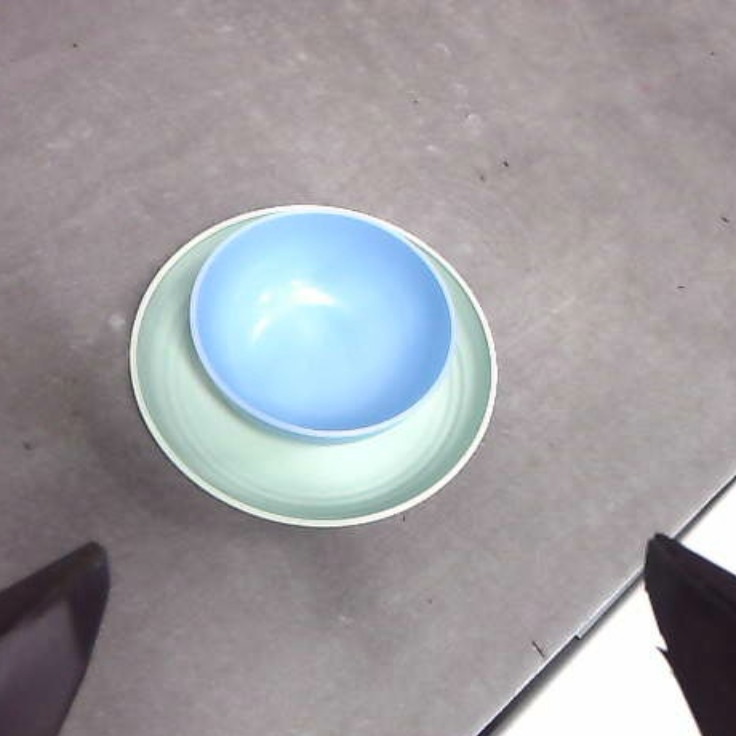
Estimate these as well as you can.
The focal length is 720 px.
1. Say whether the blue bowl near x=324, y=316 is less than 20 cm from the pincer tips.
no
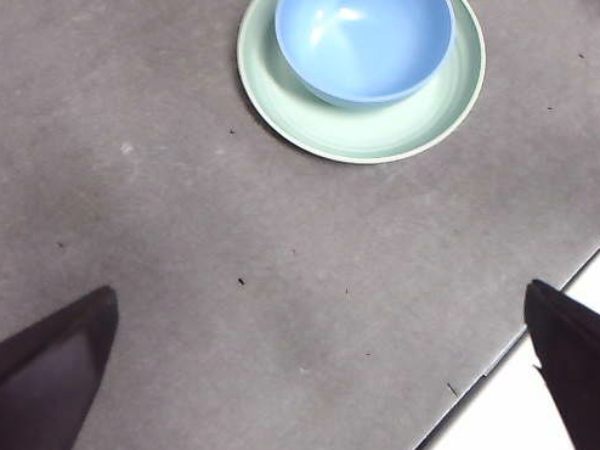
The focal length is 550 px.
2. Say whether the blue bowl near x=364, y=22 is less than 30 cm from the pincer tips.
no
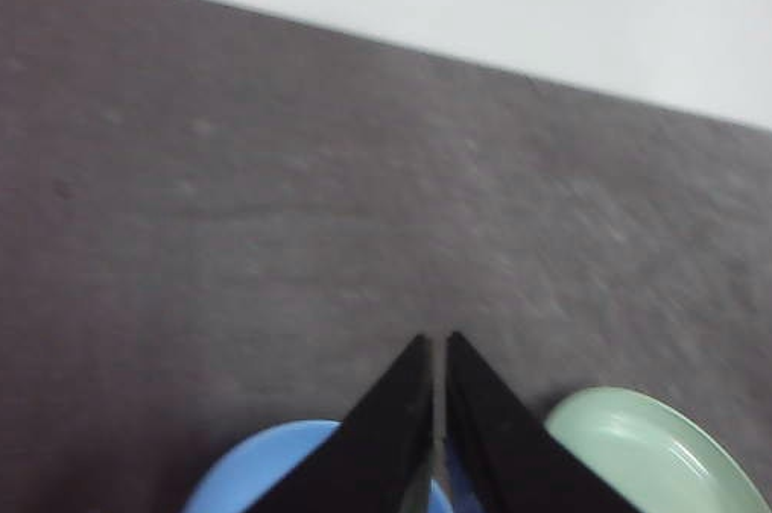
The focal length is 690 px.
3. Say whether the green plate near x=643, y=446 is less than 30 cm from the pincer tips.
no
